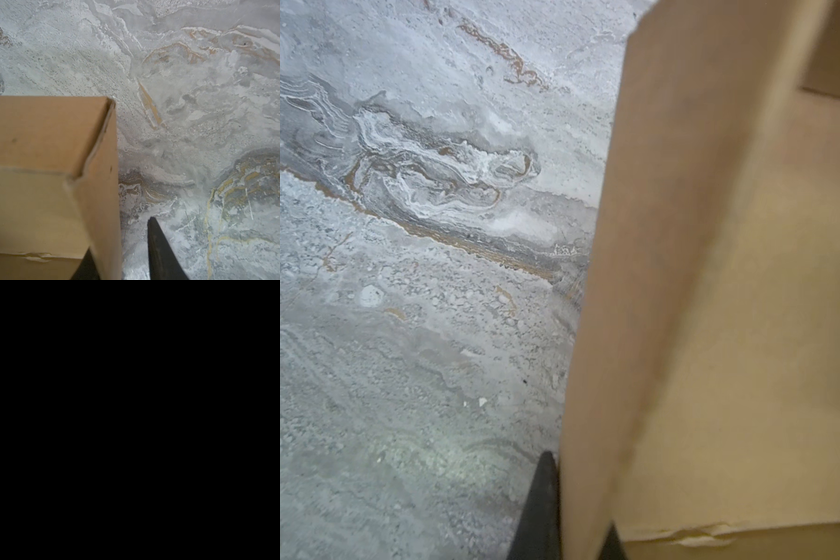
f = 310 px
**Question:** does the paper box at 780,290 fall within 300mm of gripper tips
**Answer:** yes

